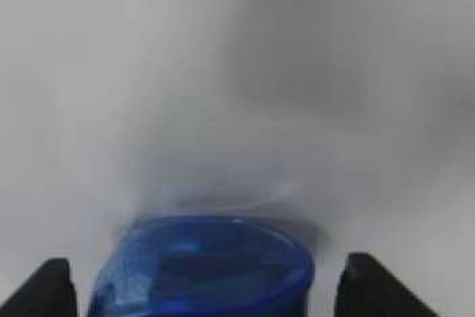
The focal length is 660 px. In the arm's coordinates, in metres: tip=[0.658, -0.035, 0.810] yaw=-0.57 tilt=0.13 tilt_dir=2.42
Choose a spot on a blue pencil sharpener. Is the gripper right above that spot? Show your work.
Blue pencil sharpener: pixel (202, 305)
Where the gripper would land: (202, 273)
Offset right in the picture ≈ 0.002 m
Offset up in the picture ≈ 0.005 m (measured parallel to the ground, though from here the point appears below the landing spot)
Picture right, in the arm's axes = (cos(yaw), sin(yaw)) = (cos(-0.57), sin(-0.57)) = (0.842, -0.540)
Picture up, in the arm's axes = (-sin(yaw), cos(yaw)) = (0.540, 0.842)
Move = offset right × picture right + offset up × picture up = 0.002 × (0.842, -0.540) + 0.005 × (0.540, 0.842) = (0.004, 0.003) m
Target = tip + move = (0.658, -0.035) + (0.004, 0.003) = (0.662, -0.032) m
Length of the move = √(0.004² + 0.003²) = 0.005 m
Lined up (within 0.02 m)? 0.005 < 0.02, so yes
